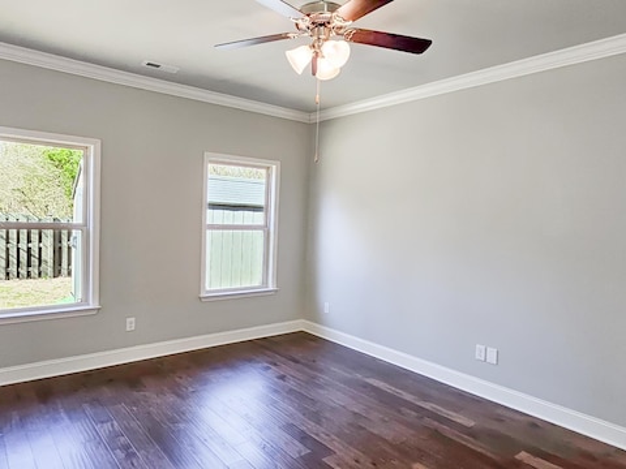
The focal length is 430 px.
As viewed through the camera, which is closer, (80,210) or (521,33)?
(521,33)

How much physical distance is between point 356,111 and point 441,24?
2.00m

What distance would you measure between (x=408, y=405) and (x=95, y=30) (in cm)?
357

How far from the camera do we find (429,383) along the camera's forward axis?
12.6ft

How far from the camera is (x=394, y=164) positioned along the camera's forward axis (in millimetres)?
4339

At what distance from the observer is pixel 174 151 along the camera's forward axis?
417 cm

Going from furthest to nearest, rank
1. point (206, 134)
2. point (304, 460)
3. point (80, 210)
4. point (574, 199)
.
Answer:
point (206, 134)
point (80, 210)
point (574, 199)
point (304, 460)

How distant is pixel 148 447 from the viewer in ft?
8.34

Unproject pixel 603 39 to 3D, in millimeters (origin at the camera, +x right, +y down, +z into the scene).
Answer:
(1903, -1283, 2905)

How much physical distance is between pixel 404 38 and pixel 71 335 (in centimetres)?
349

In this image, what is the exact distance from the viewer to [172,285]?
4.25 meters

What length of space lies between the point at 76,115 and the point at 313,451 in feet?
10.6

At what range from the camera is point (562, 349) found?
125 inches

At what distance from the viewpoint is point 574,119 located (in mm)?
3128

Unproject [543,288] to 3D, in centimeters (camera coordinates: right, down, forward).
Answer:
(172, 41, 329)

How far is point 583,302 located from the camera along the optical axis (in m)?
3.09

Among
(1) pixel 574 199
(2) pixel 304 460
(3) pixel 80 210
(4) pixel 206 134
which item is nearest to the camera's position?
(2) pixel 304 460

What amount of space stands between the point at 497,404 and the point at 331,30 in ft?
9.96

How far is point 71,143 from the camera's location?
3.55 m

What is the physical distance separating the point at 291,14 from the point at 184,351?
11.2 ft

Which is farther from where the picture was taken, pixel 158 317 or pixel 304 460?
pixel 158 317

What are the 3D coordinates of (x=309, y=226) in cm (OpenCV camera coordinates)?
(-5, -11, 532)

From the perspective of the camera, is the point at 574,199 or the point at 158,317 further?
the point at 158,317
